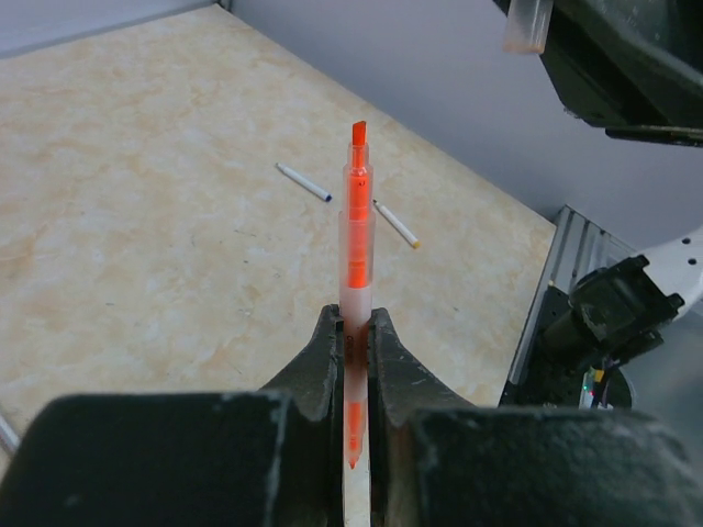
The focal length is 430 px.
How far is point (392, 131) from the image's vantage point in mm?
698

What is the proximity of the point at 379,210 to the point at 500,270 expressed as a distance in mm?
184

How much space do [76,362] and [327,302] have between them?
231mm

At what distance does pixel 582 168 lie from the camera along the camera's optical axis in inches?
26.63

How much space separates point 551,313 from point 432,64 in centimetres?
43.0

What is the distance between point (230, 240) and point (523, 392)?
36.0 centimetres

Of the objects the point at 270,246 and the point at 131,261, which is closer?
the point at 131,261

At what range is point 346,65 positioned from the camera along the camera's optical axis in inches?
29.81

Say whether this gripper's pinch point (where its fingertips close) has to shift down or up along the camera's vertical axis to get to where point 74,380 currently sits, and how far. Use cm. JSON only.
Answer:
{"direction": "down", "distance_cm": 7.3}

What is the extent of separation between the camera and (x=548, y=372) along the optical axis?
493mm

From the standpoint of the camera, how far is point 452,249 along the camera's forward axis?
57.4 cm

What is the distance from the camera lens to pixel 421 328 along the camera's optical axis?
0.478m

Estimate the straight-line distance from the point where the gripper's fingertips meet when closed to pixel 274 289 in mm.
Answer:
309

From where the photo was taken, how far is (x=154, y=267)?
415 mm

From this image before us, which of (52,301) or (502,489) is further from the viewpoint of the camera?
(52,301)

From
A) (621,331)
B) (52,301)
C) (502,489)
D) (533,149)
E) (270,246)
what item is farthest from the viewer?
(533,149)

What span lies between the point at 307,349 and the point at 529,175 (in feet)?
2.327

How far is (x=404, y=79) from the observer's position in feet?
2.376

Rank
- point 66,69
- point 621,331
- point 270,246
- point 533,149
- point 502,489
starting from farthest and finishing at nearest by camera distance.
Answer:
point 533,149 → point 66,69 → point 270,246 → point 621,331 → point 502,489

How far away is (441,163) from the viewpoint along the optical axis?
0.690 meters

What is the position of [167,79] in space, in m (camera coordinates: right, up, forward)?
(-0.263, 0.256, 0.589)

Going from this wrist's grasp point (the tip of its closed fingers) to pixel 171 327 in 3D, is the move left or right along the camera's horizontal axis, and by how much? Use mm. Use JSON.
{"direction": "left", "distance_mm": 168}

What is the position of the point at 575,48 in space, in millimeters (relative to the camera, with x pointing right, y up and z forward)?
(57, 56, 110)

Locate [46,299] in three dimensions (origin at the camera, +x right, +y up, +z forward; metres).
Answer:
(-0.267, -0.030, 0.364)

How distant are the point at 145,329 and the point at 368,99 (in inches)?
22.57

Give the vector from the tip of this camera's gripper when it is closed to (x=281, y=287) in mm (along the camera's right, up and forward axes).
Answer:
(-80, -5, 302)

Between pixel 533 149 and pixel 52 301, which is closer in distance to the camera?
pixel 52 301
